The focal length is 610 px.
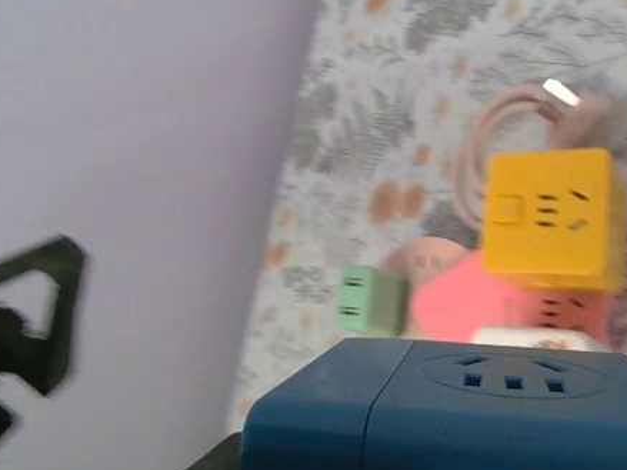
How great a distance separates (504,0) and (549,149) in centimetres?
15.4

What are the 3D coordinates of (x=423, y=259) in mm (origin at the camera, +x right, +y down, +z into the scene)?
(75, 17, 409)

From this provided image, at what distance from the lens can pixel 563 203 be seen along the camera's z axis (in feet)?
0.87

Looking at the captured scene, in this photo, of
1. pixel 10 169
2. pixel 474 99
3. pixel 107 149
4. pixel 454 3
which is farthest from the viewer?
pixel 107 149

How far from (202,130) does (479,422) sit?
2.264 ft

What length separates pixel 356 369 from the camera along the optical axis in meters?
0.10

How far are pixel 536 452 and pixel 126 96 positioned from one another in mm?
681

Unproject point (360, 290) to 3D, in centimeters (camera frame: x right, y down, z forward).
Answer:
(3.0, 3.5, 38.0)

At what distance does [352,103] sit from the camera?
24.61 inches

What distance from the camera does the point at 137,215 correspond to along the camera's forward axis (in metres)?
0.70

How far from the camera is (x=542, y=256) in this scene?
26.5 centimetres

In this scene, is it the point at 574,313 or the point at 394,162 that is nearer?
the point at 574,313

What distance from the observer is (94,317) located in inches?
26.57

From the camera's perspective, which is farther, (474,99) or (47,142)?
(47,142)

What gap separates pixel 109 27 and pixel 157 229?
0.699 feet

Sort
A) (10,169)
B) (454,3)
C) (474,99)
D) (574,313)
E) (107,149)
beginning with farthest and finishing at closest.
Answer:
(107,149), (10,169), (454,3), (474,99), (574,313)

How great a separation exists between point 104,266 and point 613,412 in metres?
0.66

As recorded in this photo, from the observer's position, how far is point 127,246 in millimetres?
691

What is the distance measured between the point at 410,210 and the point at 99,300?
0.35m

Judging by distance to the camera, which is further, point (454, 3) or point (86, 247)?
point (86, 247)

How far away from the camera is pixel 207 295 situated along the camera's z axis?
0.73m

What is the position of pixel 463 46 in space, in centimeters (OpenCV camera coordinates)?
(12.4, -15.5, 49.4)

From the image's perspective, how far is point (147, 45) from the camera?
701 mm
